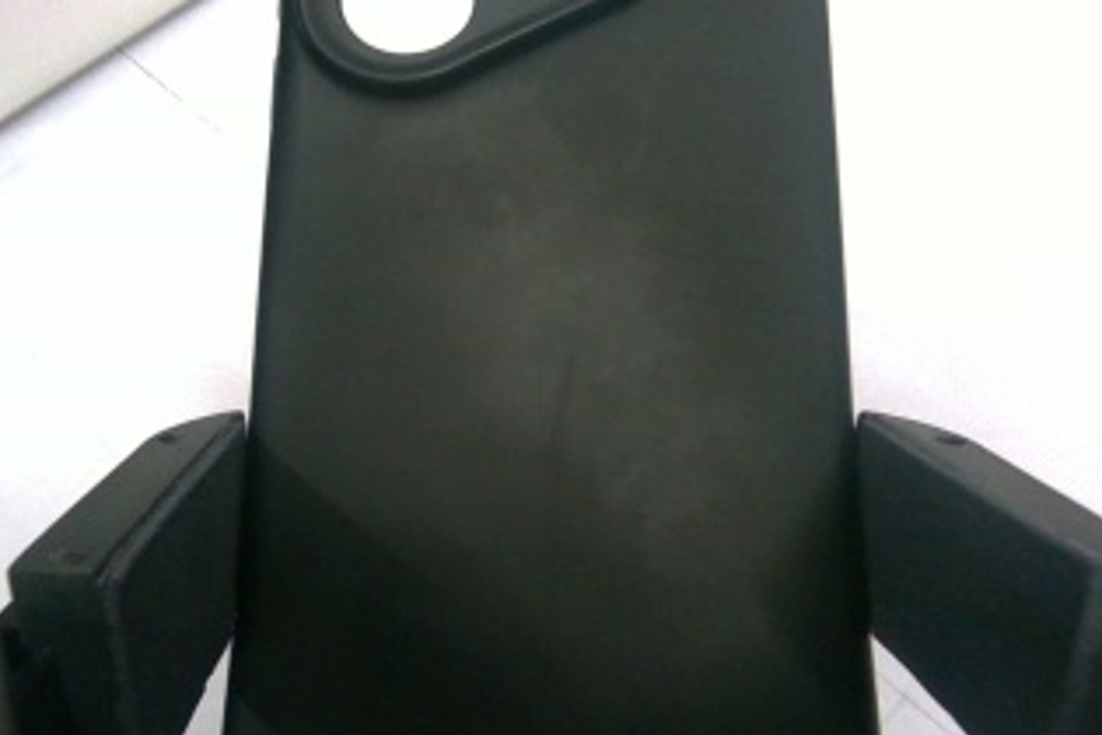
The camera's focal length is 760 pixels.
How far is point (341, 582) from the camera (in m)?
0.079
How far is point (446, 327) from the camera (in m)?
0.082
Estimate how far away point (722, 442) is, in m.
0.080
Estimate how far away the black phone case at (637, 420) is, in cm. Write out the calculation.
Actual span ≈ 6.5 cm
Opposite edges: (253, 420), (851, 420)
Span in the image = 851 − 253 = 598 px
Depth = focal length × actual span / span in the image = 760 × 6.5 / 598 = 8.3 cm
